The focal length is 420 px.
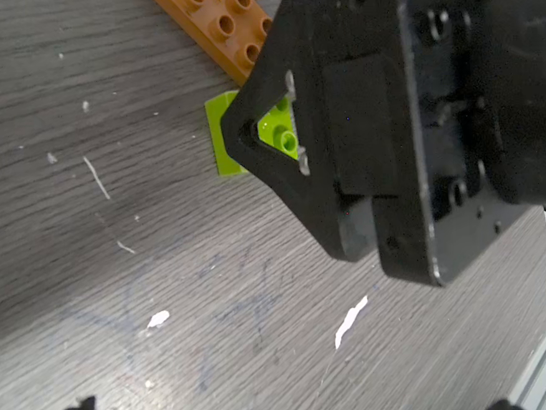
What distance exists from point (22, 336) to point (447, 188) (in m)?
0.136

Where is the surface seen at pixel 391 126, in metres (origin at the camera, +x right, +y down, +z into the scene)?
(0.024, -0.015, 0.082)

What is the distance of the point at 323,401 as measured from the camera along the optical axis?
0.717 ft

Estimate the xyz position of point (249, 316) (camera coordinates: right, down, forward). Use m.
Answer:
(-0.011, 0.048, 0.193)

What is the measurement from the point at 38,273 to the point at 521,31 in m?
0.149

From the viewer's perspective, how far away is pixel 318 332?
218 millimetres

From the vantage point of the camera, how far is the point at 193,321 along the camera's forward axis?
0.576ft

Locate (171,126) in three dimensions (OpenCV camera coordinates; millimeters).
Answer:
(-42, -30, 172)

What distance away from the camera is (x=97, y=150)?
154 millimetres

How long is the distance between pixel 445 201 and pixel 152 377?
0.428ft

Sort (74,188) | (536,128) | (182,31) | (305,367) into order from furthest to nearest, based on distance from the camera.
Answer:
(305,367) > (182,31) > (74,188) > (536,128)

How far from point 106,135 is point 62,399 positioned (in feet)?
0.288

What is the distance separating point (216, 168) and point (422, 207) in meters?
0.117

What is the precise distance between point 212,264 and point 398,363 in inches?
5.74

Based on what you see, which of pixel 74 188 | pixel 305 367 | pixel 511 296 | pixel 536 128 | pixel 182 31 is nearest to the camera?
pixel 536 128

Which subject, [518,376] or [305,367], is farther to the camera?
[518,376]

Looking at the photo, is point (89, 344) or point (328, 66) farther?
point (89, 344)

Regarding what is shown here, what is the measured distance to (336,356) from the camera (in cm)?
22.6

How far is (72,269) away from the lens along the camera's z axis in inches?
5.83

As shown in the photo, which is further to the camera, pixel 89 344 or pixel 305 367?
pixel 305 367

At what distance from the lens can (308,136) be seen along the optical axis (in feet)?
0.336

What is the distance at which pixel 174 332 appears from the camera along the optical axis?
171mm

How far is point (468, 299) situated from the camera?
31.4 cm
